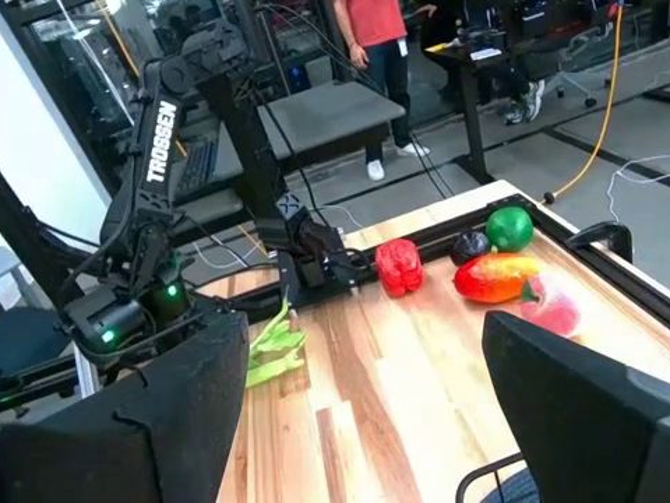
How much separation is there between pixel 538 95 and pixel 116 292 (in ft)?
11.676

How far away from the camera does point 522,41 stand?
213.0cm

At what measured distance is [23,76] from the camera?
2.983 metres

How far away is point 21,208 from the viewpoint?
0.604 metres

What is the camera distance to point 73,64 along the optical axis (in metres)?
3.206

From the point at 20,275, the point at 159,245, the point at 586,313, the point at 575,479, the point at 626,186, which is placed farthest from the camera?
the point at 626,186

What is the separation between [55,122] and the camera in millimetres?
3156

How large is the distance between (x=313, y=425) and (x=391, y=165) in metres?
3.051

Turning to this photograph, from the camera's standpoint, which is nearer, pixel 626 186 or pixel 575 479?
pixel 575 479

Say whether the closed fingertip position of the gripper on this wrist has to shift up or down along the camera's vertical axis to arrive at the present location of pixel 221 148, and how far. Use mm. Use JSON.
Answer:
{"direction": "up", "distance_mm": 287}

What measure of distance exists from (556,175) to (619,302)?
230.2cm

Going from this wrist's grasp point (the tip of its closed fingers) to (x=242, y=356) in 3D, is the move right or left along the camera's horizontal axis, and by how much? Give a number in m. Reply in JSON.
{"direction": "left", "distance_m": 0.029}

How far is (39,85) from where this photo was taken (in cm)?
309.4

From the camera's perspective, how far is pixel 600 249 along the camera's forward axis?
0.622 meters

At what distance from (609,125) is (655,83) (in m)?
0.724

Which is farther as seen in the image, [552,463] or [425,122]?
[425,122]

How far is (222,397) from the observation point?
0.278 feet

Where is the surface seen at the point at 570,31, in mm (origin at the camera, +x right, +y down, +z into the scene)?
(1122, -1050, 2152)

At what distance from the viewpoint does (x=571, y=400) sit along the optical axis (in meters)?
0.074

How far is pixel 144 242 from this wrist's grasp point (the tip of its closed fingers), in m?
0.428

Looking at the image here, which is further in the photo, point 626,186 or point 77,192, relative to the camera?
point 77,192

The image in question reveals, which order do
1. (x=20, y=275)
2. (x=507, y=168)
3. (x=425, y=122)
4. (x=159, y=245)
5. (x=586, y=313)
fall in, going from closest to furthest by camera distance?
(x=159, y=245)
(x=586, y=313)
(x=20, y=275)
(x=507, y=168)
(x=425, y=122)

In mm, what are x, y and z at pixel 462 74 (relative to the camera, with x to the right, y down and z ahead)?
(699, -967, 2476)

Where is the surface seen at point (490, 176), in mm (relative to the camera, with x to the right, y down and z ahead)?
(963, -462, 2807)

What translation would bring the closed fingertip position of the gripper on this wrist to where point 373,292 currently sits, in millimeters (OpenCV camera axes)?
(51, 46, 604)

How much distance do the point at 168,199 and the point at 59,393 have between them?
1.564ft

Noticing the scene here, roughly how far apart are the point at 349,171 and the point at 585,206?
1.777 m
